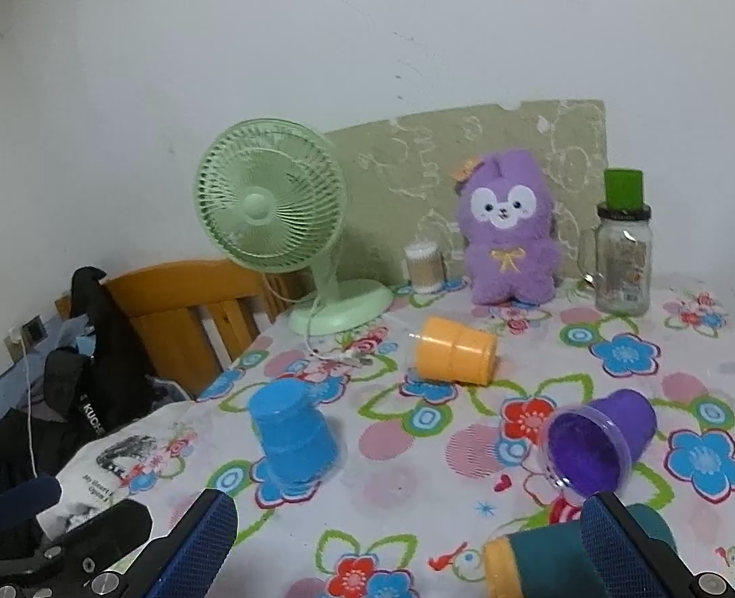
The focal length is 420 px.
Estimate how far from the lens the purple cup at pixel (597, 447) is.
=> It's 28.5 centimeters away.
Depth of the spot at (510, 214) minus depth of the orange cup at pixel (455, 349)?
=> 14.1 centimeters farther.
Does the gap between the lens and the spot at (549, 366) exceed 87 centimeters? Write 1 for yes and 0 for no.
=> 0
